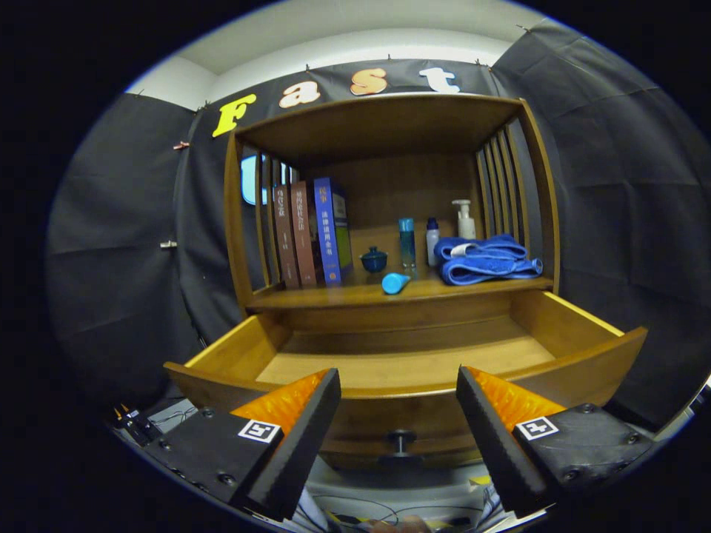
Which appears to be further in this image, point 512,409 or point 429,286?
point 429,286

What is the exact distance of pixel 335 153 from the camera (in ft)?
1.995

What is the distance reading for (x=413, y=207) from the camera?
0.670 m

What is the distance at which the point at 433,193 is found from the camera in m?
0.653

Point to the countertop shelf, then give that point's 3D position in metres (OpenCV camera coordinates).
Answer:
(334, 295), at (-0.038, 0.056, 0.420)

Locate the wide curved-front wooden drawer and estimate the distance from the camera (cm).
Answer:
(401, 355), 36.9 cm

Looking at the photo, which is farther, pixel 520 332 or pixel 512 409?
pixel 520 332

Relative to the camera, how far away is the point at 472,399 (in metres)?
0.094

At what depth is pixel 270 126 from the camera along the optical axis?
38.7 cm

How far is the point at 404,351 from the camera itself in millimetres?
382

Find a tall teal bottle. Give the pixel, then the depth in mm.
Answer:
[406,240], 597 mm

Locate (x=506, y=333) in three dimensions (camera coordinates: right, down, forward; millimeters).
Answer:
(270, 140, 363)

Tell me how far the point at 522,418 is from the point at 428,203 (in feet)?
2.219

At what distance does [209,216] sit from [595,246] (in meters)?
1.818

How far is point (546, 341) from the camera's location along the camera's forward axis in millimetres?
276

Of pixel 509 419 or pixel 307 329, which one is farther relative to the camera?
pixel 307 329

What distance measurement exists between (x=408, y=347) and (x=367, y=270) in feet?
0.885

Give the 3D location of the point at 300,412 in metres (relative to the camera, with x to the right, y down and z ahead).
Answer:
(-0.029, 0.075, 0.090)

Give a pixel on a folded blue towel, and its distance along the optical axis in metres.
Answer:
(486,260), 0.337 metres

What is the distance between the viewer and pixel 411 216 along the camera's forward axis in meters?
0.675

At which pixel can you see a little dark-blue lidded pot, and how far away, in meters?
[373, 259], 0.586 meters

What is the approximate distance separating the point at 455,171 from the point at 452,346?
1.869 ft

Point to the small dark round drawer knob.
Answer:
(401, 441)
